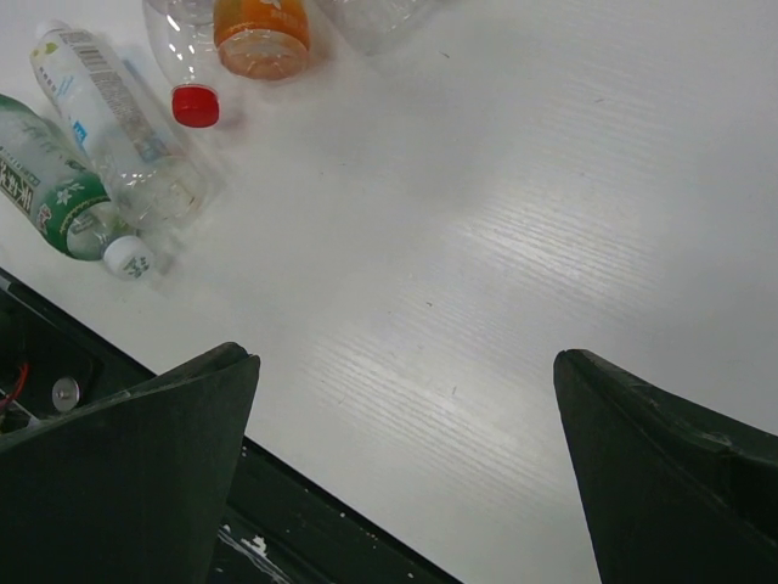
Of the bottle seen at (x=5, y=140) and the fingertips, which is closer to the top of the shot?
The bottle seen at (x=5, y=140) is closer to the top edge than the fingertips.
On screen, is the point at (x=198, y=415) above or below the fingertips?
In the shot, the point at (x=198, y=415) is below the fingertips.
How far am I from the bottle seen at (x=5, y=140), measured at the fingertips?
I estimate 42.8 centimeters.
